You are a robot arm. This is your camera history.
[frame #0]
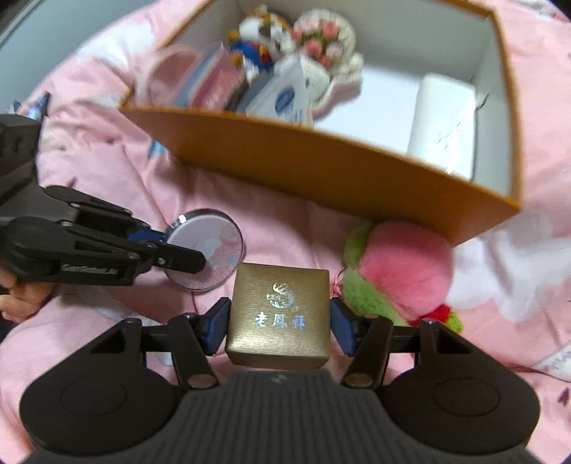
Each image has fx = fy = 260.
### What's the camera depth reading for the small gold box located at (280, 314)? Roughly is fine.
From where the picture was taken, the small gold box located at (280, 314) is about 0.13 m away.

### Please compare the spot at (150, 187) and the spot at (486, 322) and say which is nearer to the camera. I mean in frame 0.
The spot at (150, 187) and the spot at (486, 322) differ in depth, and the closer of them is the spot at (486, 322).

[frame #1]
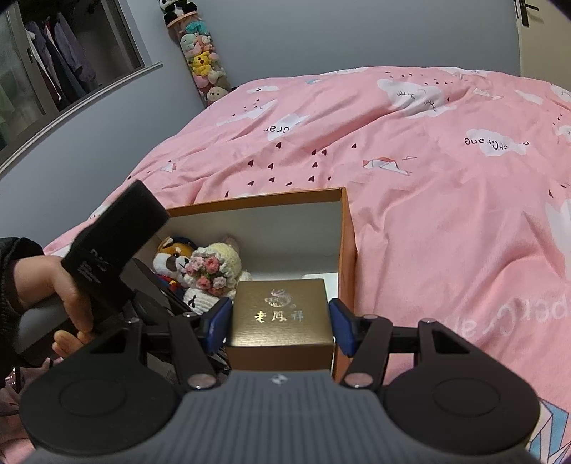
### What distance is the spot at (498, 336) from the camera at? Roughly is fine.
Seen from the camera, the spot at (498, 336) lies at a depth of 0.14 m.

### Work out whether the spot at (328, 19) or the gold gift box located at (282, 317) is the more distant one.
Of the spot at (328, 19) and the gold gift box located at (282, 317), the more remote from the camera is the spot at (328, 19).

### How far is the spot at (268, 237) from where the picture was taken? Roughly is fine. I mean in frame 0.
Relative to the camera, the spot at (268, 237) sits at a depth of 0.24 m.

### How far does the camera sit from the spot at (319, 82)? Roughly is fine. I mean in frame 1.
Looking through the camera, the spot at (319, 82) is about 0.72 m away.

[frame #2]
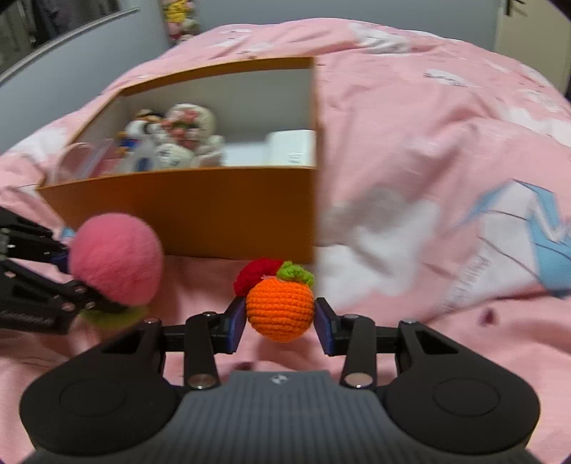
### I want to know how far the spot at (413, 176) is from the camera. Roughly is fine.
The estimated depth of the spot at (413, 176) from the camera is 0.20 m.

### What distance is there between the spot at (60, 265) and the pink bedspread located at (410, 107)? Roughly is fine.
The distance from the spot at (60, 265) to the pink bedspread located at (410, 107) is 0.41 m.

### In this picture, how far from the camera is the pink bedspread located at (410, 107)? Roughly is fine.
From the lens, the pink bedspread located at (410, 107) is about 0.28 m away.

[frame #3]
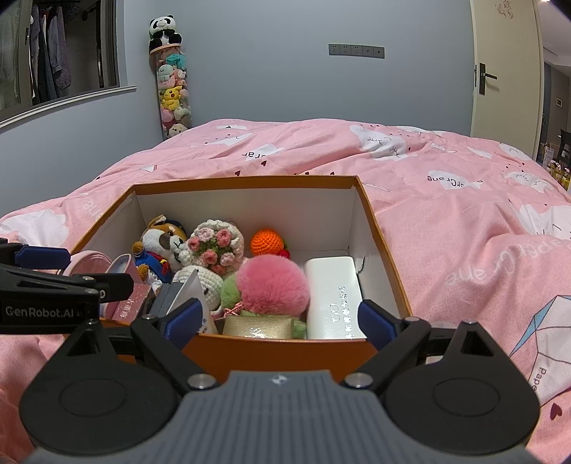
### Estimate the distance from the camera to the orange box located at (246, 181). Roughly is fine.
The camera sees the orange box located at (246, 181) at a depth of 0.32 m.

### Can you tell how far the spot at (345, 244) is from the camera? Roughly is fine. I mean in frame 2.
The spot at (345, 244) sits 0.25 m from the camera.

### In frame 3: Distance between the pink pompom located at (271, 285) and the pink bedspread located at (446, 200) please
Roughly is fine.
A string stretched from the pink pompom located at (271, 285) to the pink bedspread located at (446, 200) would measure 0.31 m.

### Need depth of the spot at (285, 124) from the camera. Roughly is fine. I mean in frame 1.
The spot at (285, 124) sits 0.64 m from the camera.

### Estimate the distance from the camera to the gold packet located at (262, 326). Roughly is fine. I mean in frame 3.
The gold packet located at (262, 326) has a depth from the camera of 0.21 m.

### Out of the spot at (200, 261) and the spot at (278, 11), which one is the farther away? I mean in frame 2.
Between the spot at (200, 261) and the spot at (278, 11), the more distant from the lens is the spot at (278, 11).

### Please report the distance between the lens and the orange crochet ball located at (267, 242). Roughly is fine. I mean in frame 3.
The scene depth at the orange crochet ball located at (267, 242) is 0.33 m.

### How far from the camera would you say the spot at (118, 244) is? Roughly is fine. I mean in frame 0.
The spot at (118, 244) has a depth from the camera of 0.14 m.

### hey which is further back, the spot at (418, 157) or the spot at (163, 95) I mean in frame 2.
Measured from the camera, the farther of the spot at (418, 157) and the spot at (163, 95) is the spot at (163, 95).

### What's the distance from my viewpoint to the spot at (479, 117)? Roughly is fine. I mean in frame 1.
The range from the camera to the spot at (479, 117) is 0.49 m.

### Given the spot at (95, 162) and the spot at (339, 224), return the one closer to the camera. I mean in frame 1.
Out of the spot at (95, 162) and the spot at (339, 224), closest to the camera is the spot at (339, 224).

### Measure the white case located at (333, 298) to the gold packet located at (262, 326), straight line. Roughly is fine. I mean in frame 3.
The segment joining the white case located at (333, 298) and the gold packet located at (262, 326) has a length of 0.09 m.

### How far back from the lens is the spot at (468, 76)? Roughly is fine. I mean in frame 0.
Measured from the camera, the spot at (468, 76) is 0.21 m away.

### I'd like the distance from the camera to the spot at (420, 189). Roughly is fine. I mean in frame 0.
By my estimate, the spot at (420, 189) is 0.13 m from the camera.

